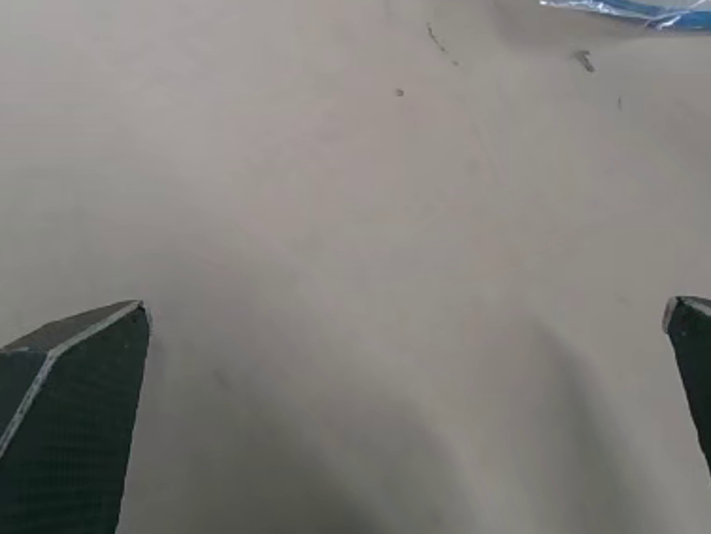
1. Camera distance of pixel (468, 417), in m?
0.119 m
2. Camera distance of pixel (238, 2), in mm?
180 mm
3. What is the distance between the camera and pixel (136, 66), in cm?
16.1 cm
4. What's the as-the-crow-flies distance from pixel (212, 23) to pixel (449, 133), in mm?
63 mm
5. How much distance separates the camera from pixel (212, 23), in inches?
6.9 in
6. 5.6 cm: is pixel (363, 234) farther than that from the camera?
Yes
